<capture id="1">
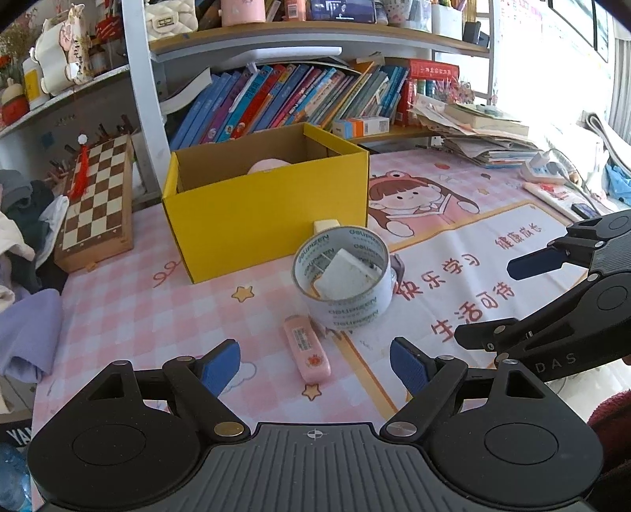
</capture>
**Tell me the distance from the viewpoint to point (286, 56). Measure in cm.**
About 44.3 centimeters from the camera.

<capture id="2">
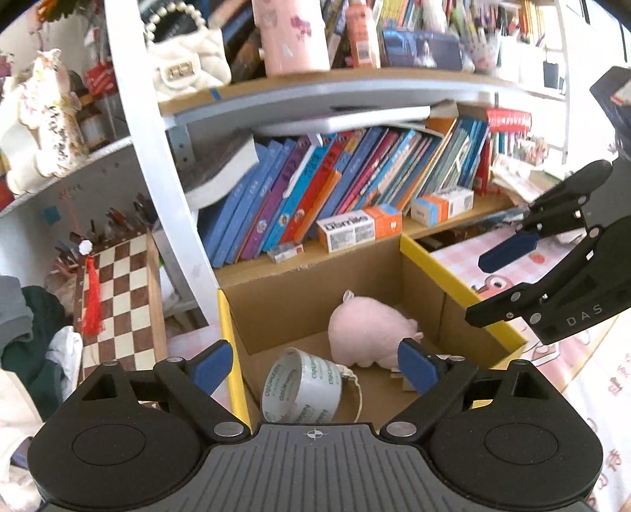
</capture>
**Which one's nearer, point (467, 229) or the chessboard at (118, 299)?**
The chessboard at (118, 299).

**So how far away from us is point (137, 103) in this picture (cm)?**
The depth is 25.1 centimeters.

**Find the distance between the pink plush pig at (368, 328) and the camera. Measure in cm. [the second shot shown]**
Somewhere near 30.9 centimeters.

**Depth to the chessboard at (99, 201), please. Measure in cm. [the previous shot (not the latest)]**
Maybe 38.8 centimeters.

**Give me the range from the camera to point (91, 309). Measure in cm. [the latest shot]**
Estimated at 32.2 centimeters.

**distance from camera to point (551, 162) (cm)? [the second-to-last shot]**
About 51.6 centimeters from the camera.

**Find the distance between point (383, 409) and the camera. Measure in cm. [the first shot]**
Maybe 21.1 centimeters.

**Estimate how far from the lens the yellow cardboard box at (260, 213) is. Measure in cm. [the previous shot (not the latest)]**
The camera is 31.5 centimeters from the yellow cardboard box at (260, 213).

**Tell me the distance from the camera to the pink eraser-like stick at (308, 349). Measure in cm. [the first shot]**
It's roughly 23.9 centimeters from the lens.

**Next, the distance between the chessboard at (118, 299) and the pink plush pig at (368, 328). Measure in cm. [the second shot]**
Roughly 33.0 centimeters in a straight line.

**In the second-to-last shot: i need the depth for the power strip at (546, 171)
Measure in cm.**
52.9 centimeters.

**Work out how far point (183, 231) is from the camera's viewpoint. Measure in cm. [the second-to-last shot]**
Its depth is about 29.1 centimeters.

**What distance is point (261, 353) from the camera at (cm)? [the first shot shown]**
Looks like 25.9 centimeters.

